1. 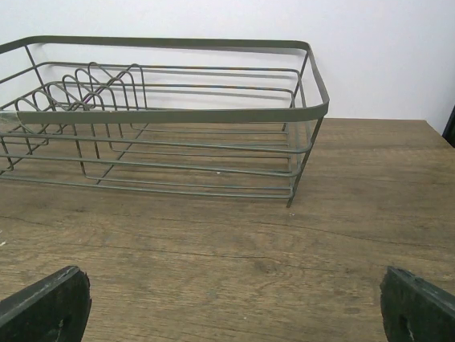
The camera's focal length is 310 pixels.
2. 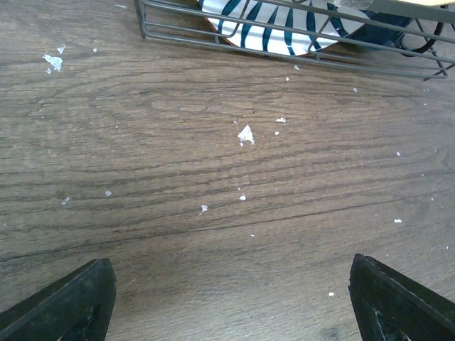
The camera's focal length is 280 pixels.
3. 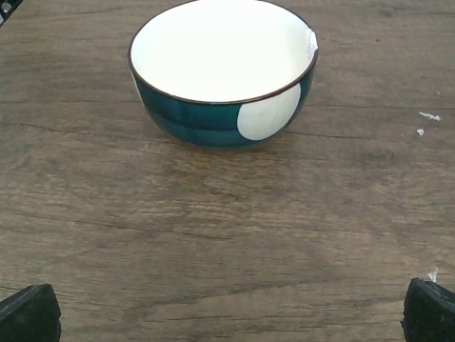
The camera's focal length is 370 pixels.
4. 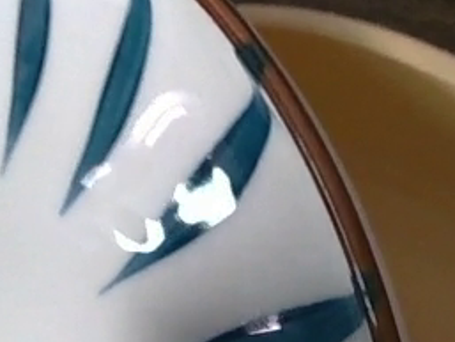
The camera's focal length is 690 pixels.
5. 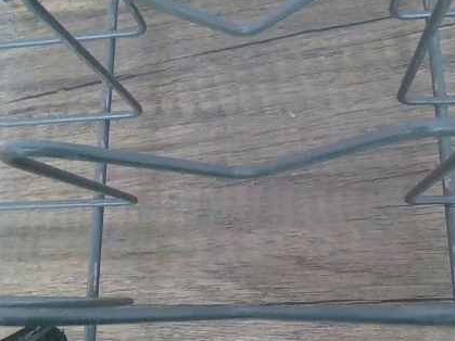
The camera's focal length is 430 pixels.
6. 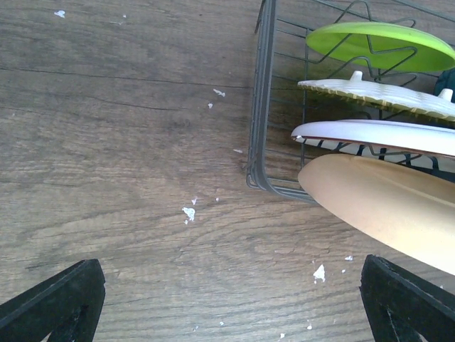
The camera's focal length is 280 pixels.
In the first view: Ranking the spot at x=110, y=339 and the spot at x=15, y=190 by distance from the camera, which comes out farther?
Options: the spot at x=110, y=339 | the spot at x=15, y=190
the spot at x=15, y=190
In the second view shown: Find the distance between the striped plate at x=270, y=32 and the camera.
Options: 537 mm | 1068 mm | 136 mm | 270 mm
270 mm
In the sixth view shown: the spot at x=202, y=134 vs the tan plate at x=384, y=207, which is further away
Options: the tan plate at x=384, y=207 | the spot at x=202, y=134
the spot at x=202, y=134
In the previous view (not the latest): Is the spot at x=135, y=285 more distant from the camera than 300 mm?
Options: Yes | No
No
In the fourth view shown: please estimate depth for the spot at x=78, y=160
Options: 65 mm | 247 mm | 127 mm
127 mm
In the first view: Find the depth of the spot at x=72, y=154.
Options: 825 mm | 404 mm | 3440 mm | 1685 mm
404 mm
